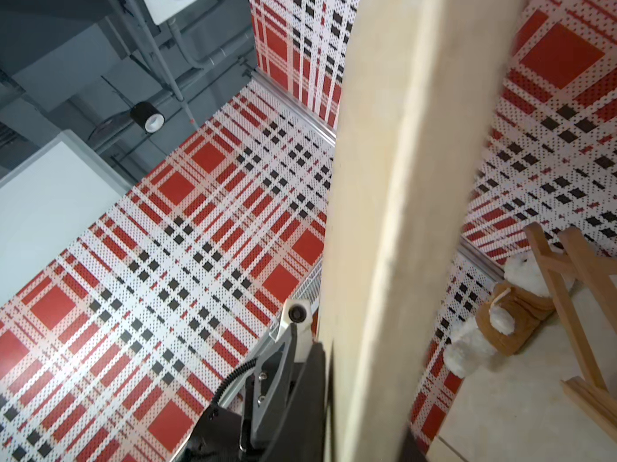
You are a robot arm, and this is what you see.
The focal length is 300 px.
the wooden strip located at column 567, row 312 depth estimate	38.1cm
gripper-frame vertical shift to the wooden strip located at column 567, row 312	Down by 20.8cm
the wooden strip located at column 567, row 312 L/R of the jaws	Right
